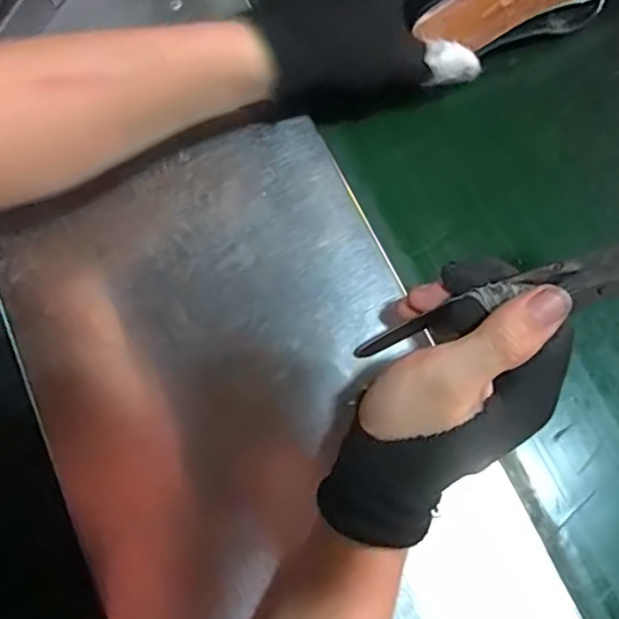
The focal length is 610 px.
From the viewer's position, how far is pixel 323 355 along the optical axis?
0.354 m

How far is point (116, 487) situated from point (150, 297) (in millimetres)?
170

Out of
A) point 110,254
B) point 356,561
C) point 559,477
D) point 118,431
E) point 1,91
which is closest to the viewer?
point 356,561

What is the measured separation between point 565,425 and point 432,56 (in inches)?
9.25

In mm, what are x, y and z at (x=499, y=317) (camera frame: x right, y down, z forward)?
(75, 3, 235)

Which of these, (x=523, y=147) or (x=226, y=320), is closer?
(x=226, y=320)

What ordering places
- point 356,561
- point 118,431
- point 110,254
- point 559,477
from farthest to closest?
1. point 118,431
2. point 110,254
3. point 559,477
4. point 356,561

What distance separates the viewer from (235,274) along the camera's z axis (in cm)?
37.2

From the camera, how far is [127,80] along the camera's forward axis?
314mm

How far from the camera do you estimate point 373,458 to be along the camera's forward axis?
266 millimetres

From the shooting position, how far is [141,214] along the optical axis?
38.9 centimetres

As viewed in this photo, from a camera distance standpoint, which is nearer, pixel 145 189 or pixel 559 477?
pixel 559 477

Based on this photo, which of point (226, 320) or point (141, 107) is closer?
point (141, 107)

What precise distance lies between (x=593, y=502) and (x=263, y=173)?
27.6 cm

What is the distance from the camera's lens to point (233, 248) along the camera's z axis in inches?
14.78

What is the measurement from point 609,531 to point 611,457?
0.130ft

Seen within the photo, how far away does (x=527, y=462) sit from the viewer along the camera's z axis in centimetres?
34.8

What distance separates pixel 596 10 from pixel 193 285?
0.334m

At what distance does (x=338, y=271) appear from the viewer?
0.364m

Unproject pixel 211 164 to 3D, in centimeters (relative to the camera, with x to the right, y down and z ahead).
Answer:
(-6.1, -9.3, 38.9)

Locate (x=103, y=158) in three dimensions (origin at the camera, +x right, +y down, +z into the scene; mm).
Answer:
(-112, -84, 344)

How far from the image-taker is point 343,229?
37.0 centimetres

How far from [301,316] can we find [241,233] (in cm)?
6.4
